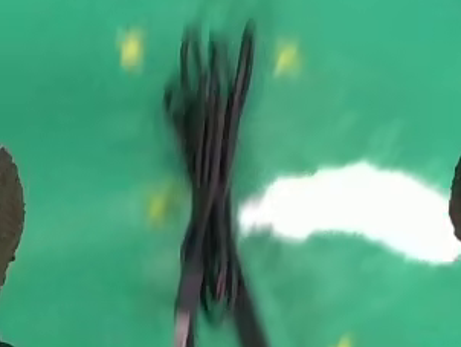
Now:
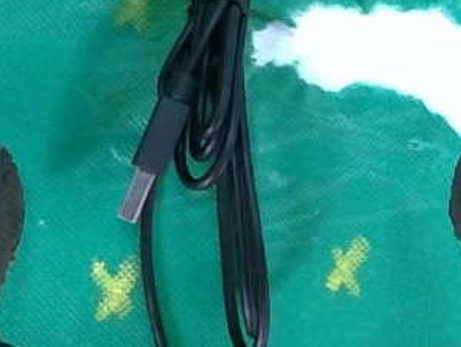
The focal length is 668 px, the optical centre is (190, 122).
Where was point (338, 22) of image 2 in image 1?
[293, 191]
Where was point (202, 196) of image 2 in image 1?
[226, 330]
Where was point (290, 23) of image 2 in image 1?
[261, 199]
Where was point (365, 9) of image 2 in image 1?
[310, 178]
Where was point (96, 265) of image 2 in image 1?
out of view
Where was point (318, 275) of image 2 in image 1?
out of view
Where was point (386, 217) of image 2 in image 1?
[362, 318]
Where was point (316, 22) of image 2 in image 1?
[279, 194]
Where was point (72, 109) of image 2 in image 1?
[128, 288]
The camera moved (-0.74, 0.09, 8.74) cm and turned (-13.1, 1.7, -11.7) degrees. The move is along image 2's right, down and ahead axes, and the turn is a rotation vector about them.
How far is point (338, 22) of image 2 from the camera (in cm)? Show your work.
In image 1: (293, 191)
Lens distortion: small
Without the rotation = (293, 191) rotated by (13.1, -1.7, 11.7) degrees = (272, 56)
Shift in x = 272 - 338 = -66 px
Pixels from centre = 272 - 190 = 82 px
Depth = (focal length × move right - pixels from centre × move ahead) / shift = (668 × (-0.74) - 82 × 8.74) / (-66) = (-494.32 - 716.68) / (-66) = -1211 / (-66) = 18.3 cm
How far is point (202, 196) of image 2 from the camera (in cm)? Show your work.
In image 1: (226, 330)
Lens distortion: small
Without the rotation = (226, 330) rotated by (13.1, -1.7, 11.7) degrees = (179, 173)
Shift in x = 179 - 202 = -23 px
Pixels from centre = 179 - 190 = -11 px
Depth = (focal length × move right - pixels from centre × move ahead) / shift = (668 × (-0.74) - (-11) × 8.74) / (-23) = (-494.32 - (-96.14)) / (-23) = -398.18 / (-23) = 17.3 cm
